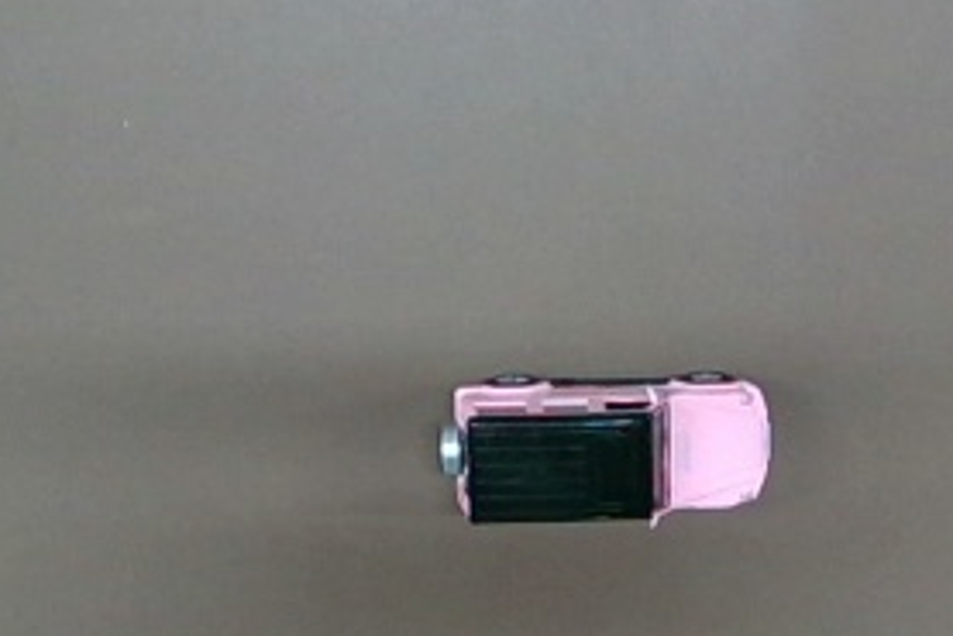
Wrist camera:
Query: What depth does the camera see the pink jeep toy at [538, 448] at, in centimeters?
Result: Approximately 50.5 centimeters.
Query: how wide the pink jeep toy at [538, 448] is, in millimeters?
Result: Approximately 53 millimeters.
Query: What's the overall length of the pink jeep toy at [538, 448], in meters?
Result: Approximately 0.128 meters.
